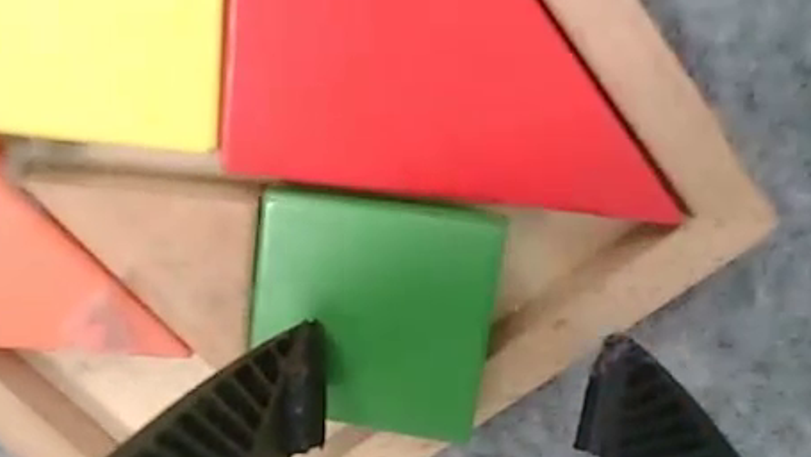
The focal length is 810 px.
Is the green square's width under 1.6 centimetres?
no
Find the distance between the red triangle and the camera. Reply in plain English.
Maybe 11 centimetres.
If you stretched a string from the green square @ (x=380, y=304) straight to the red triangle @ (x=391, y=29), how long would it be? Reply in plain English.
They're about 4 centimetres apart.
